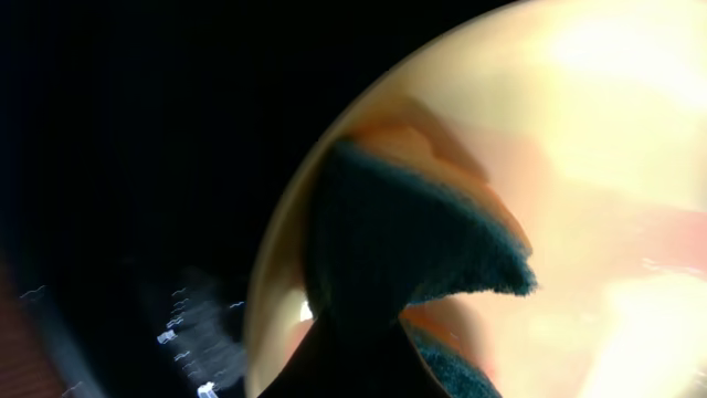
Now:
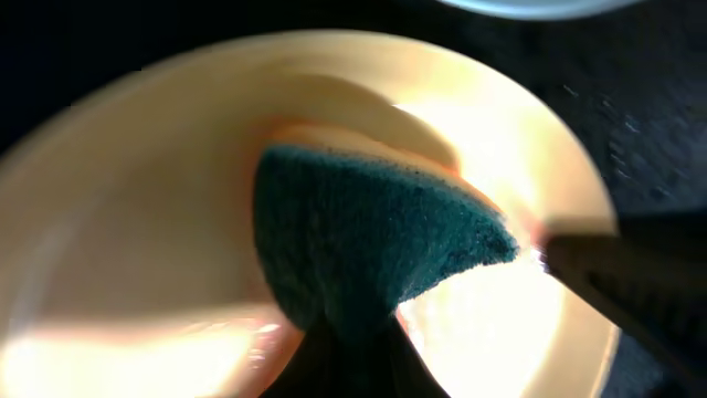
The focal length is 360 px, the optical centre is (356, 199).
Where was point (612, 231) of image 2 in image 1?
moved
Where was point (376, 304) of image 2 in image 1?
on the gripper
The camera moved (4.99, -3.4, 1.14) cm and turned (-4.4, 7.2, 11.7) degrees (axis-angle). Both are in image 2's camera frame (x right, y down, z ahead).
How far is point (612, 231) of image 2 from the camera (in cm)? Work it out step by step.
Same point in image 1: it moved, so can't triangulate
Depth by eye ≈ 10.0 cm
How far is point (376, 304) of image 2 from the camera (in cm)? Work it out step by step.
Same point in image 1: it moves with the camera, so can't triangulate
Depth by eye ≈ 8.4 cm
